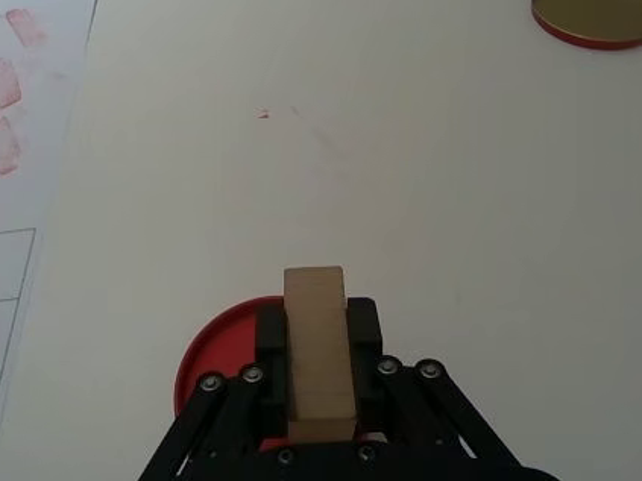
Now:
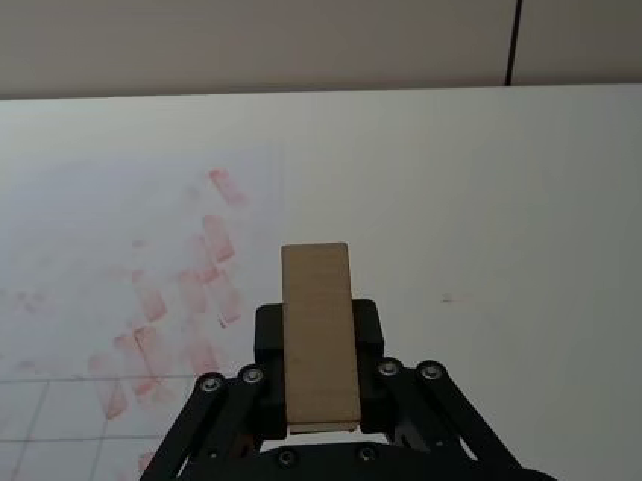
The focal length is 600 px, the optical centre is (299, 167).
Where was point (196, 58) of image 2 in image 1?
out of view
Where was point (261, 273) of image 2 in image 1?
[52, 117]
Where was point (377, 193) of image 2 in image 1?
[193, 16]
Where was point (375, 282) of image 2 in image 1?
[186, 107]
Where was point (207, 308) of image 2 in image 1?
out of view
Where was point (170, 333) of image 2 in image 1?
out of view
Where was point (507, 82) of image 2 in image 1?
out of view
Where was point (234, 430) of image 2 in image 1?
on the gripper
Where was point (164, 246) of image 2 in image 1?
out of view
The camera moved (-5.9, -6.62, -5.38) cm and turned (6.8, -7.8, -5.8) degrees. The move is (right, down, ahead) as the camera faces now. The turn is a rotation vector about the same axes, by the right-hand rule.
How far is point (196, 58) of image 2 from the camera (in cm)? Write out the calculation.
Same point in image 1: out of view, so can't triangulate
Depth ≈ 49.8 cm
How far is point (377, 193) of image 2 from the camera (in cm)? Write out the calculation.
Same point in image 1: (193, 16)
Lens distortion: small
Without the rotation = (193, 16) rotated by (-6.8, 7.8, 5.8) degrees = (289, 86)
Disparity in y = 86 - 193 = -107 px
Pixels from centre = 86 - 167 = -81 px
Depth = (focal length · move down - pixels from centre · move ahead) / disparity = (600 · (-6.62) - (-81) · (-5.38)) / (-107) = (-3972 - 435.78) / (-107) = -4407.78 / (-107) = 41.2 cm
